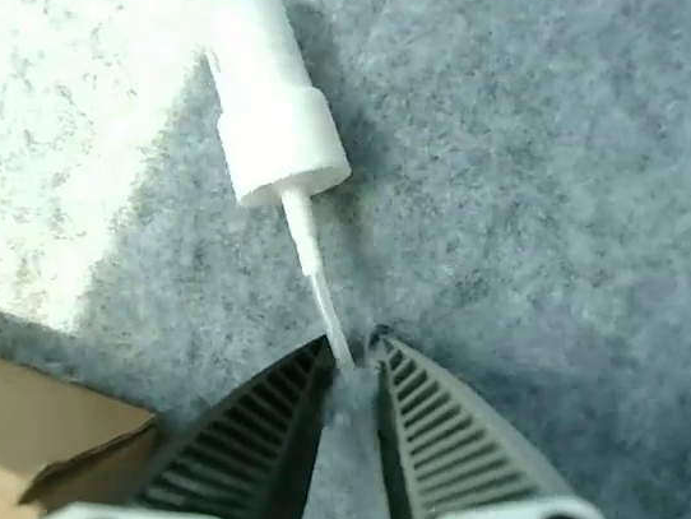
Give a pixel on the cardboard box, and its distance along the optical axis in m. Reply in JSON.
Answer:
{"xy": [22, 432], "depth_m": 0.098}

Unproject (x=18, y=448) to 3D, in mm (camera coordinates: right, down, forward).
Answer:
(-52, 30, 93)

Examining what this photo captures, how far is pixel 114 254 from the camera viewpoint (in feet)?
0.41

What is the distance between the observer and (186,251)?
0.12m

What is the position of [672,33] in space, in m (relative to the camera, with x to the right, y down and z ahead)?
(0.059, -0.041, 0.103)

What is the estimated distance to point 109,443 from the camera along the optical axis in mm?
105

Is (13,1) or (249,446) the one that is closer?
(249,446)

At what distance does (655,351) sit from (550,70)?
0.06 metres

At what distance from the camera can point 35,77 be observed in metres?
0.13

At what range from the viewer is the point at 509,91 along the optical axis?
0.11 m

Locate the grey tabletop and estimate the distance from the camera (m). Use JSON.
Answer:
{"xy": [557, 152], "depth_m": 0.108}

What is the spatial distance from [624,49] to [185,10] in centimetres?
8.6

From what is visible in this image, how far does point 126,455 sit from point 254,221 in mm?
52

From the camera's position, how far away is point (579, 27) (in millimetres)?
106

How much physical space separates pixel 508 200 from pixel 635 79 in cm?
3.1

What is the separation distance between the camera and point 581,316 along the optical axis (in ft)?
0.36

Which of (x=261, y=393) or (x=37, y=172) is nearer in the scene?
(x=261, y=393)

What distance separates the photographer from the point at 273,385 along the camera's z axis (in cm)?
11.0

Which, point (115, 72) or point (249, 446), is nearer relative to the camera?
point (249, 446)
